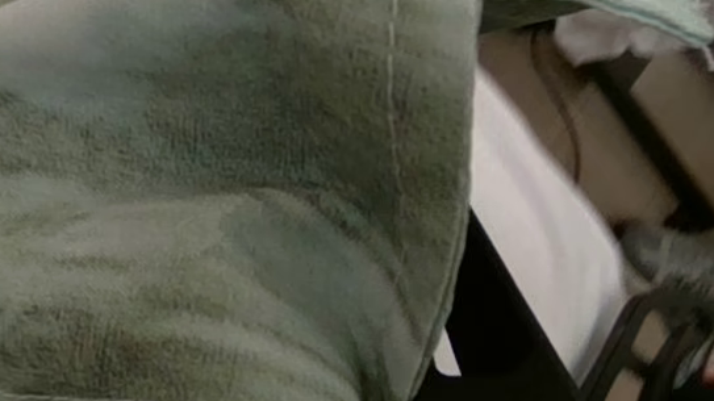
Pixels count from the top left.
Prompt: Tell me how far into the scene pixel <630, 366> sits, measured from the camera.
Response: 532 mm

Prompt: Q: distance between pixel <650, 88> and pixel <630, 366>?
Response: 1204 mm

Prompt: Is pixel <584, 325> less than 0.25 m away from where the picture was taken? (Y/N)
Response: N

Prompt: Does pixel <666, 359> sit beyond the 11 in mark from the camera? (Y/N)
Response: Y

